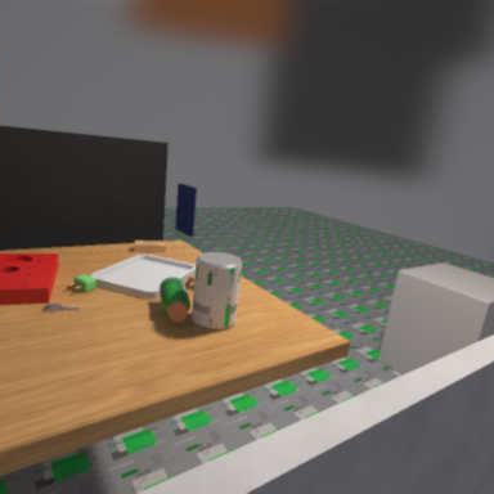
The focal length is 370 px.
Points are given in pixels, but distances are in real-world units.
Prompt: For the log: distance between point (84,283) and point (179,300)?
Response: 20 cm

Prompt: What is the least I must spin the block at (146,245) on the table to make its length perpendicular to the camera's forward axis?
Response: 16°

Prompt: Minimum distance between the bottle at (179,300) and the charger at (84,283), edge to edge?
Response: 12 cm

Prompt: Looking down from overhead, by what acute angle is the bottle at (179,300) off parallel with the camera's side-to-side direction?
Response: 73°

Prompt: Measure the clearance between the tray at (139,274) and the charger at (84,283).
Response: 1 cm

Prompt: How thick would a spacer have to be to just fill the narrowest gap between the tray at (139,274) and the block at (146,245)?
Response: 6 cm

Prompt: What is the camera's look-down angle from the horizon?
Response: 15°

